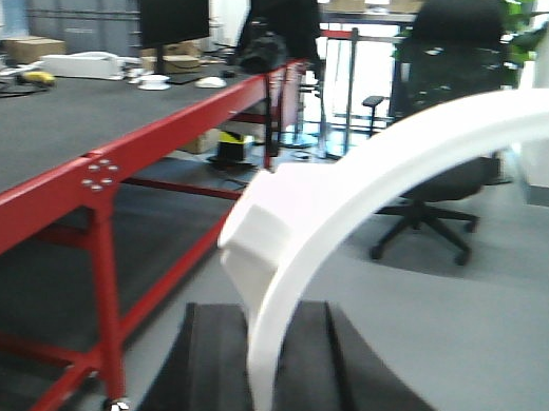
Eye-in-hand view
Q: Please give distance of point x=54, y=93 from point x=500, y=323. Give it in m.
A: 1.84 metres.
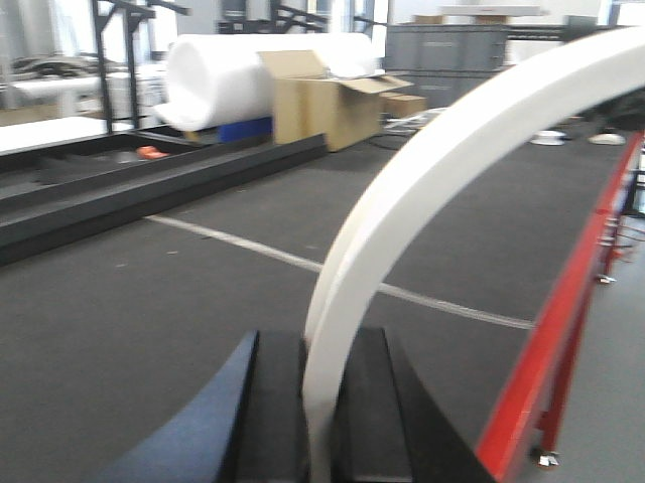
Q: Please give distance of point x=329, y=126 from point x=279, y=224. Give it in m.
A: 0.71 metres.
